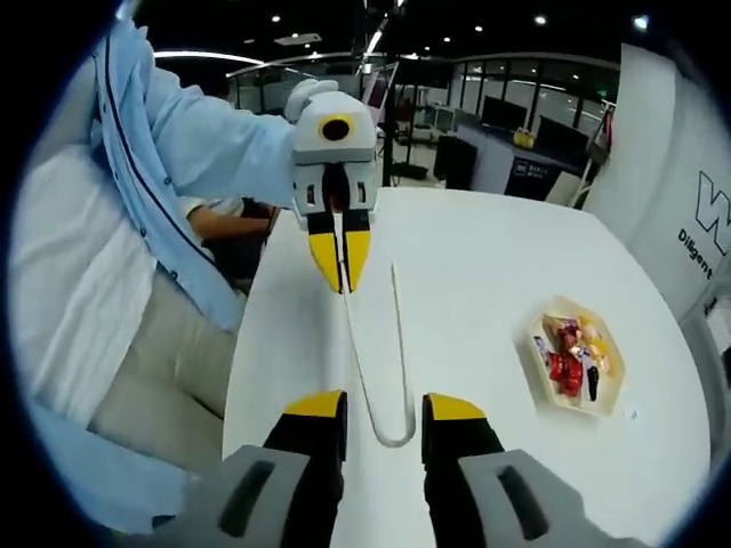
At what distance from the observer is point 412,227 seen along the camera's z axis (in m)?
0.49

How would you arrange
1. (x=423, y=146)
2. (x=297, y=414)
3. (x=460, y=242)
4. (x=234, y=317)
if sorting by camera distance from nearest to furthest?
(x=297, y=414) → (x=234, y=317) → (x=460, y=242) → (x=423, y=146)

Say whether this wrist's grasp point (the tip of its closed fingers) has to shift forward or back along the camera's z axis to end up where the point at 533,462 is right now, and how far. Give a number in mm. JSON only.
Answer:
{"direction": "back", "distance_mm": 83}

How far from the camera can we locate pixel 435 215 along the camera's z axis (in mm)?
533

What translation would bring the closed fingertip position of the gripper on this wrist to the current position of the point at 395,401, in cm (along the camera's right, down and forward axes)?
(0.6, 7.4, 12.1)

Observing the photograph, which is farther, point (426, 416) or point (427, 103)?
point (427, 103)

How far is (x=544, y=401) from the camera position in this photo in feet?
0.78

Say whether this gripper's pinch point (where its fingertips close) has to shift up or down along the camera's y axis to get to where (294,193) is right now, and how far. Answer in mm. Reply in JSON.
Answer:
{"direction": "up", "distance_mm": 139}

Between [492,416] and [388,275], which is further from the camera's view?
[388,275]

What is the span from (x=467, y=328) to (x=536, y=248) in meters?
0.32

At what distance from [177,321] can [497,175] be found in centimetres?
245.4

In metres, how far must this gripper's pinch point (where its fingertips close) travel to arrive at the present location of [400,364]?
0.16

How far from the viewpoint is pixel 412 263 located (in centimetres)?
41.1

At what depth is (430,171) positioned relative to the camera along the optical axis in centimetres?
280.1

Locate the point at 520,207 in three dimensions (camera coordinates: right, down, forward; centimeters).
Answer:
(43.1, -24.3, 62.6)

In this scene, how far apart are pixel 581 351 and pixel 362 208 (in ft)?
1.11

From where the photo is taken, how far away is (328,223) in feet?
0.63

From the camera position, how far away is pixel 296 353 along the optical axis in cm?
28.4

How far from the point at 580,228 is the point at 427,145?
3.99 metres

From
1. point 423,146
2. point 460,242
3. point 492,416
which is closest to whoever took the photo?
point 492,416

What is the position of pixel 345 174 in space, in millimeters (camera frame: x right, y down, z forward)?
(-33, -105, 208)

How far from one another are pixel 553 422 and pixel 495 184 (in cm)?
231.2

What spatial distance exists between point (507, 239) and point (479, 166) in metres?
2.19

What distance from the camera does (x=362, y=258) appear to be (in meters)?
0.19

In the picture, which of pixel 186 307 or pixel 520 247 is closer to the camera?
pixel 186 307

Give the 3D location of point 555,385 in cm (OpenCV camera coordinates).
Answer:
(23.9, 13.6, 24.4)

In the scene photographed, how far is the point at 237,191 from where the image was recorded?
27.6cm
